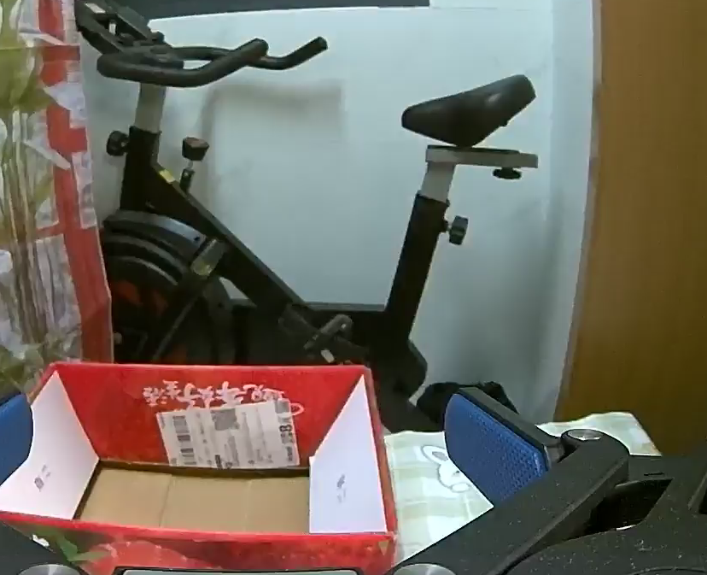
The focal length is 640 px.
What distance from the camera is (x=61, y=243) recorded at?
1.050 metres

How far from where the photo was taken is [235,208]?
1495mm

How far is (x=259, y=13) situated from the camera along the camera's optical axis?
1339mm

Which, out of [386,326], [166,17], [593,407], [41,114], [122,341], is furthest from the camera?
[166,17]

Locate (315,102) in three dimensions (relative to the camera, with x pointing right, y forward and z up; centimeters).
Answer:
(-7.9, 138.3, 41.2)

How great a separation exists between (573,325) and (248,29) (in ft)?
3.183

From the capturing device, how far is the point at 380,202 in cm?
143.4

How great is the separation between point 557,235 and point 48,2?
1067mm

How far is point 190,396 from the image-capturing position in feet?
1.908

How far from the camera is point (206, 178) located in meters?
1.489

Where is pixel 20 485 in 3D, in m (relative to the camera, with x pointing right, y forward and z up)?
(-0.262, 0.449, -0.166)

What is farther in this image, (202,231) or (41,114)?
(202,231)

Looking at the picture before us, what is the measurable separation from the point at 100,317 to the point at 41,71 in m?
0.493

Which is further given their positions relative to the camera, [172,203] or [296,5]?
[296,5]

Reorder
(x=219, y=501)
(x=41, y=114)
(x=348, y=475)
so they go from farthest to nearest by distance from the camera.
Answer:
(x=41, y=114)
(x=219, y=501)
(x=348, y=475)

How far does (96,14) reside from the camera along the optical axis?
3.578ft

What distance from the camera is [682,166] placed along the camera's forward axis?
71.9 centimetres

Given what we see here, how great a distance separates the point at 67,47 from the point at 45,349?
0.545 meters

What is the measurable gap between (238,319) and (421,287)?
393mm

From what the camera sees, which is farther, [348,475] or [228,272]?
[228,272]

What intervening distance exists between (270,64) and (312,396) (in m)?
0.914

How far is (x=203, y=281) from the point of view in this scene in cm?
124.3

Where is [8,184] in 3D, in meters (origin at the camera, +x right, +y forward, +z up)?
(-0.546, 0.901, 0.162)
